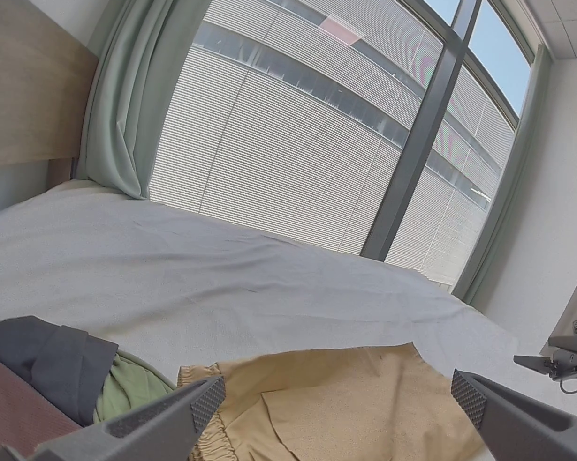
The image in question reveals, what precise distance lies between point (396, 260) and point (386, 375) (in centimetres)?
128.1

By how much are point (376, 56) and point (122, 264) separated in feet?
4.945

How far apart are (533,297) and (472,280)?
20.30 inches

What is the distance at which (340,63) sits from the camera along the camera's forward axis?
44.27 inches

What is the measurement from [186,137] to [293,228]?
0.689m

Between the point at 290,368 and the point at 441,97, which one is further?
the point at 441,97

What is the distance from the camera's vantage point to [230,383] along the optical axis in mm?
181

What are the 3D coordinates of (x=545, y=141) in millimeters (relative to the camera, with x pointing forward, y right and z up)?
(1258, 2050, 827)

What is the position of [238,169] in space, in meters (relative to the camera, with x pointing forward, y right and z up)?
(1.140, -0.237, 0.286)

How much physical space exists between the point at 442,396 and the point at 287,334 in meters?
0.299

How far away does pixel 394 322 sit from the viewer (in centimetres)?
58.9

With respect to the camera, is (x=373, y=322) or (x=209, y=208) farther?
(x=209, y=208)

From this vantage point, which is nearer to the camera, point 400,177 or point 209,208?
point 209,208

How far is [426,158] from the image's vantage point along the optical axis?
4.187 feet

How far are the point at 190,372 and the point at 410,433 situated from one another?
259 mm

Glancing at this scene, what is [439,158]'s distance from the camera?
1.379 meters

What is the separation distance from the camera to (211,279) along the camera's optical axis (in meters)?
0.513

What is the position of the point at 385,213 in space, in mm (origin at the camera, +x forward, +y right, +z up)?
(1411, 591, 114)

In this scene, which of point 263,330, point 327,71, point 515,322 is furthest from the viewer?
point 515,322

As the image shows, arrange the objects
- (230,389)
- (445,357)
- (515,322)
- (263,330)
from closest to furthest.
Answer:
(230,389) < (263,330) < (445,357) < (515,322)

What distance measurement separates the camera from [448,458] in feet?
0.578

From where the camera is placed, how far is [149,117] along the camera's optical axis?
85.5 cm

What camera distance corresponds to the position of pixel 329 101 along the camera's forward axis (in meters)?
1.173
